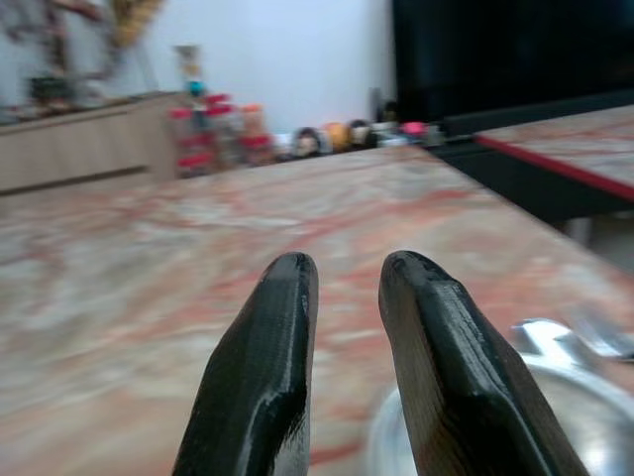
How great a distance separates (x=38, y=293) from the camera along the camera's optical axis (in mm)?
471

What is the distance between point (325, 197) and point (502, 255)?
0.322 metres

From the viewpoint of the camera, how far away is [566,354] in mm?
242

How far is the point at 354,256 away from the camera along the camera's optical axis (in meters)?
0.441

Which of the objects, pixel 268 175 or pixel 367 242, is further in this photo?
pixel 268 175

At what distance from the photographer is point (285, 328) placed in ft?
0.213

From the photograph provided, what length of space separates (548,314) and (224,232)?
1.337ft

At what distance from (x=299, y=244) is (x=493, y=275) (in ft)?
0.727

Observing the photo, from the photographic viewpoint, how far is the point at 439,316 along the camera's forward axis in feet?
0.222

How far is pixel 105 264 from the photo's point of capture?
0.520 meters

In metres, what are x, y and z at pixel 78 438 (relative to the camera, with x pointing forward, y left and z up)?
(0.261, 0.158, -0.130)

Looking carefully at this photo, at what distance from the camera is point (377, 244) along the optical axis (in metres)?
0.458

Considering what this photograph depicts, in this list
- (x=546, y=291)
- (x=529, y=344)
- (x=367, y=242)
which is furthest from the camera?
(x=367, y=242)

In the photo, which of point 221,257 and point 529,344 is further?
point 221,257

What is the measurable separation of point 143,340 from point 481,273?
312 millimetres

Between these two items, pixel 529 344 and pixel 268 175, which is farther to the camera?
pixel 268 175

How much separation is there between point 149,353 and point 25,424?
0.090 metres

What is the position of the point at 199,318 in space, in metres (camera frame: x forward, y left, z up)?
(0.370, 0.112, -0.073)

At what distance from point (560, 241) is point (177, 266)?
1.386ft

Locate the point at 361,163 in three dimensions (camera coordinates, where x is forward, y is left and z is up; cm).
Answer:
(87.4, -8.6, 16.6)

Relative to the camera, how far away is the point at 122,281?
466mm

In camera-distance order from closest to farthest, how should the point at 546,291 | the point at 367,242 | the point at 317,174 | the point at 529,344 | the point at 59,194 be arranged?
the point at 529,344 → the point at 546,291 → the point at 367,242 → the point at 317,174 → the point at 59,194

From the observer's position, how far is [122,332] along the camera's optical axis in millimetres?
368
